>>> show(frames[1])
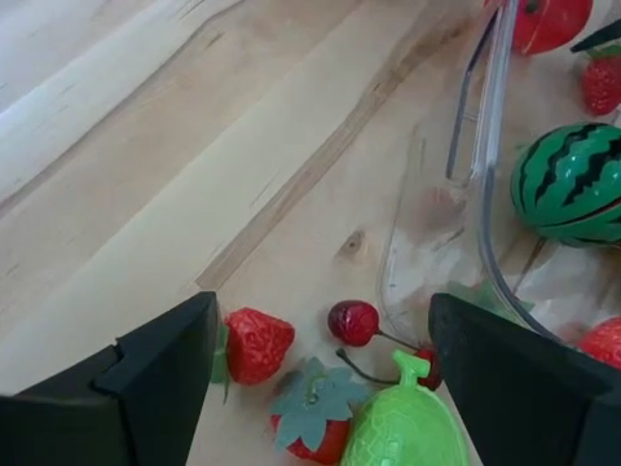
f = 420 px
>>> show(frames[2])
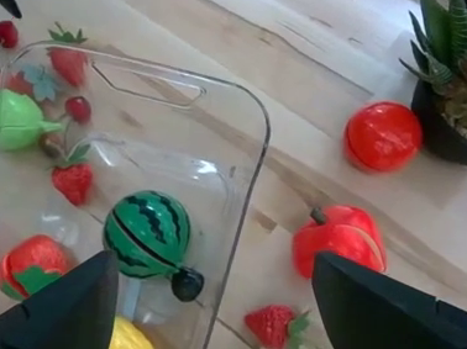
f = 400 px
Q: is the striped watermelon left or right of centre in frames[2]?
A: left
